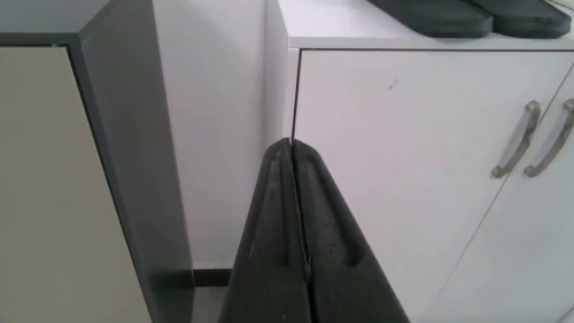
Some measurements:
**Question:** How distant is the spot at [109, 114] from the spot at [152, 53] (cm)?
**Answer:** About 18.0 cm.

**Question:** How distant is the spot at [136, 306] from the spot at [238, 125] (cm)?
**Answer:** About 31.6 cm.

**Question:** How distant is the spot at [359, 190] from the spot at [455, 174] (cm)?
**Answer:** About 9.3 cm.

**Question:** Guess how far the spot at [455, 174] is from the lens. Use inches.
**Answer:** The camera is 15.0 in from the spot at [455, 174].

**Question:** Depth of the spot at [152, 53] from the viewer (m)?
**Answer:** Roughly 0.500 m from the viewpoint.

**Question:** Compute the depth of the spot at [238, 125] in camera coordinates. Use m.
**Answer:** Approximately 0.628 m.

